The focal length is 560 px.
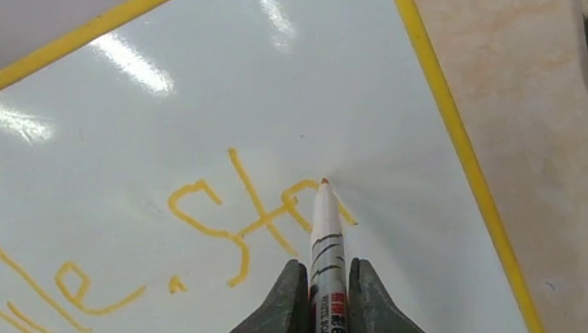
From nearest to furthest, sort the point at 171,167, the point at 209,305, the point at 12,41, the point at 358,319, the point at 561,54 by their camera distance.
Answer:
the point at 358,319
the point at 171,167
the point at 209,305
the point at 561,54
the point at 12,41

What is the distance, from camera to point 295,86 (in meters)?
0.19

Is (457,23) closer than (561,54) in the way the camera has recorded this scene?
No

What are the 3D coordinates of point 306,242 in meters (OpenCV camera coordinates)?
(0.005, 0.030, 0.216)

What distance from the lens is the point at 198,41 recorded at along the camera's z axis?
0.19 m

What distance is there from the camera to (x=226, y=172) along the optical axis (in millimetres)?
209

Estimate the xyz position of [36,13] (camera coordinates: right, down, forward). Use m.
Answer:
(-0.271, -0.162, 0.626)

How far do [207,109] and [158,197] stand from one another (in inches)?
1.65

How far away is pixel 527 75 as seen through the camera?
391mm

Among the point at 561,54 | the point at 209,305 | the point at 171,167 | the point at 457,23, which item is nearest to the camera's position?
the point at 171,167

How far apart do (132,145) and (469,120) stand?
26.4 cm

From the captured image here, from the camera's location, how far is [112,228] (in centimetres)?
22.7

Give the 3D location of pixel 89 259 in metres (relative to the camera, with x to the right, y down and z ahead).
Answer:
(-0.083, 0.038, 0.234)

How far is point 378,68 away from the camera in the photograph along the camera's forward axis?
0.608ft

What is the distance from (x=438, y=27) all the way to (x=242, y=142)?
29.7 cm

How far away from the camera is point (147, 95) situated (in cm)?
20.3

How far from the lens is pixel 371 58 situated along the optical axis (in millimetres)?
184

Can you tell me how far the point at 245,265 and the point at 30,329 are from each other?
0.11 m

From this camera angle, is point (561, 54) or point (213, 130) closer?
point (213, 130)

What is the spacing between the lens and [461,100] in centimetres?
40.6

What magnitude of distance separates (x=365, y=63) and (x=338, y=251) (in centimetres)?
7.1

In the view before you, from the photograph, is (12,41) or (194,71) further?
(12,41)
